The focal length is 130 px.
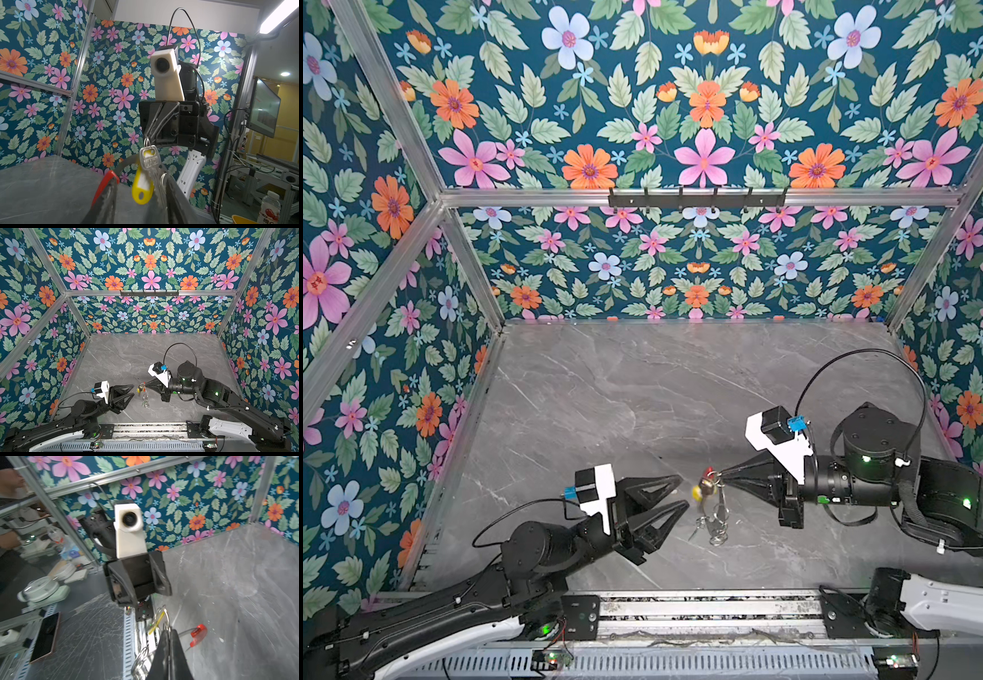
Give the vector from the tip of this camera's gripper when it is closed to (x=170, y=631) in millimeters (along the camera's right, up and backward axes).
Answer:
(1, 6, 7)

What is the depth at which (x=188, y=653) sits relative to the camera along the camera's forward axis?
38.4 centimetres

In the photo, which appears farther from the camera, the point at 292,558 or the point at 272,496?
the point at 272,496

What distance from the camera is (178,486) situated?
594mm

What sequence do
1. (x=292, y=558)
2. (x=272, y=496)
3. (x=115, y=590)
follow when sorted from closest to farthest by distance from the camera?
(x=115, y=590) < (x=292, y=558) < (x=272, y=496)

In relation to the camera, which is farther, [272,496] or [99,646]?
[272,496]

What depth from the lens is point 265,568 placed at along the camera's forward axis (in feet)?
1.542

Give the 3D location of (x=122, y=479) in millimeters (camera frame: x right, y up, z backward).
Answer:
(-110, 360, -558)

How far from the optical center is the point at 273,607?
1.235 ft

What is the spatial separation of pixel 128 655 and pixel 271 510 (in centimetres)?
94.6

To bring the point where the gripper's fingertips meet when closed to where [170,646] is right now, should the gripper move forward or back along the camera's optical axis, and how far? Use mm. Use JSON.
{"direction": "back", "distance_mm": 20}

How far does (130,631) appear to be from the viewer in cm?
48.3

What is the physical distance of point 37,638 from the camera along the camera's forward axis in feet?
1.882

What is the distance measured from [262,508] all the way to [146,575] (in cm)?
87.0

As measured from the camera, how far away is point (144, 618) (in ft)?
1.615

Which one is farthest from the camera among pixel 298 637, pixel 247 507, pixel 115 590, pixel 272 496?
pixel 247 507

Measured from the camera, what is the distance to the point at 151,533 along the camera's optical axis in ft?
2.422

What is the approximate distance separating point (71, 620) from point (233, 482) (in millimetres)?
987

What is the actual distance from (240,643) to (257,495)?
75.8 centimetres

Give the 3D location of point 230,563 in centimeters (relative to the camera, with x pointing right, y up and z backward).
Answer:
(38.0, 1.8, -54.1)

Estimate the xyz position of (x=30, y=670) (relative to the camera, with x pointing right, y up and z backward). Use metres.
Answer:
(-0.396, -0.324, -0.508)

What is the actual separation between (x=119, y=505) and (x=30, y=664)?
2.083 ft

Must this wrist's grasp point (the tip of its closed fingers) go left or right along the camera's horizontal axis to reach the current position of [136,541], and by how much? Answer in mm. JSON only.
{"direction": "left", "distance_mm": 32}

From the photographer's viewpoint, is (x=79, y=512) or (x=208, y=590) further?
(x=79, y=512)

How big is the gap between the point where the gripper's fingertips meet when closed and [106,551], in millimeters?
221

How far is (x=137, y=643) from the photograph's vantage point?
45.0cm

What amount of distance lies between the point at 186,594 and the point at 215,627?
0.154 m
